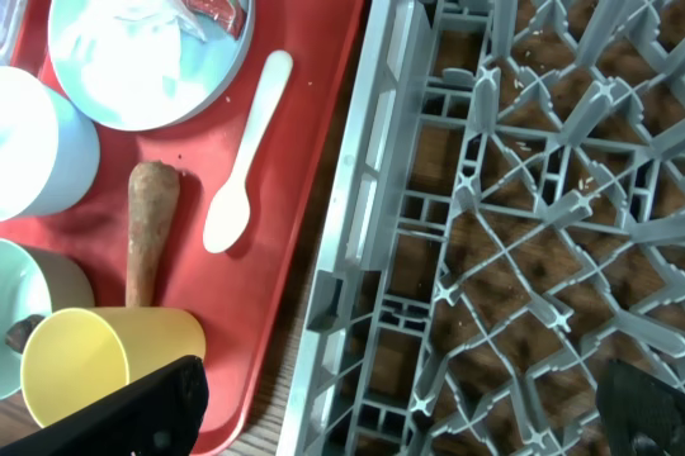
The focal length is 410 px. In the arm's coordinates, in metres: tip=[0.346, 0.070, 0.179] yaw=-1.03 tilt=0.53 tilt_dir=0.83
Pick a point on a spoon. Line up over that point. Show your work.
Spoon: at (247, 152)
Spot straight below the gripper: (447, 301)
Offset right in the picture ≈ -0.150 m
Offset up in the picture ≈ 0.106 m
Picture right, in the arm's axes = (cos(yaw), sin(yaw)) = (cos(-1.03), sin(-1.03)) = (0.515, -0.857)
Picture up, in the arm's axes = (-sin(yaw), cos(yaw)) = (0.857, 0.515)
Move = offset right × picture right + offset up × picture up = -0.150 × (0.515, -0.857) + 0.106 × (0.857, 0.515) = (0.014, 0.183) m
Goal = tip + move = (0.346, 0.070) + (0.014, 0.183) = (0.360, 0.253) m
Length of the move = √(0.014² + 0.183²) = 0.184 m
Lined up already (within 0.02 m)? 0.184 ≥ 0.02, so no
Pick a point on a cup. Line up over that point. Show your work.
Cup: at (103, 361)
Spot straight below the gripper: (447, 301)
Offset right in the picture ≈ -0.226 m
Offset up in the picture ≈ -0.043 m
Picture right, in the arm's axes = (cos(yaw), sin(yaw)) = (cos(-1.03), sin(-1.03)) = (0.515, -0.857)
Picture up, in the arm's axes = (-sin(yaw), cos(yaw)) = (0.857, 0.515)
Move = offset right × picture right + offset up × picture up = -0.226 × (0.515, -0.857) + (-0.043) × (0.857, 0.515) = (-0.153, 0.172) m
Goal = tip + move = (0.346, 0.070) + (-0.153, 0.172) = (0.193, 0.242) m
Length of the move = √((-0.153)² + 0.172²) = 0.230 m
Lined up already (within 0.02 m)? 0.230 ≥ 0.02, so no
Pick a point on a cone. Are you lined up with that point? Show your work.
Cone: at (154, 234)
Spot straight below the gripper: (447, 301)
Offset right in the picture ≈ -0.216 m
Offset up in the picture ≈ 0.044 m
Picture right, in the arm's axes = (cos(yaw), sin(yaw)) = (cos(-1.03), sin(-1.03)) = (0.515, -0.857)
Picture up, in the arm's axes = (-sin(yaw), cos(yaw)) = (0.857, 0.515)
Move = offset right × picture right + offset up × picture up = -0.216 × (0.515, -0.857) + 0.044 × (0.857, 0.515) = (-0.074, 0.208) m
Goal = tip + move = (0.346, 0.070) + (-0.074, 0.208) = (0.272, 0.278) m
Length of the move = √((-0.074)² + 0.208²) = 0.221 m
Lined up (within 0.02 m)? 0.221 ≥ 0.02, so no
